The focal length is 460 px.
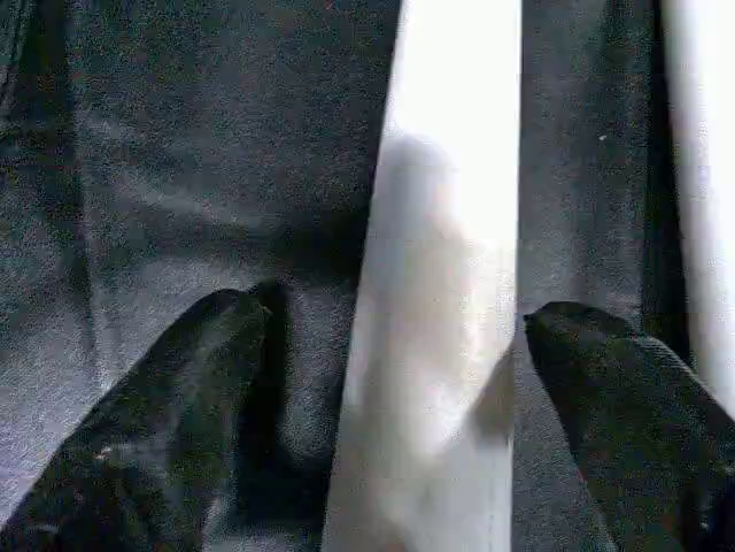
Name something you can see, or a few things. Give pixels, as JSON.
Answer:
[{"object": "loose leg", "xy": [442, 288]}]

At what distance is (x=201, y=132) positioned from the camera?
0.115m

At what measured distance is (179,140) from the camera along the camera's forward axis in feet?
0.372

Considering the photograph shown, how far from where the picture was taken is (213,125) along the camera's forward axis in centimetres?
11.5

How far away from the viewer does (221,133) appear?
4.54 inches

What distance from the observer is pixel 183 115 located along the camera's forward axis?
0.376 feet
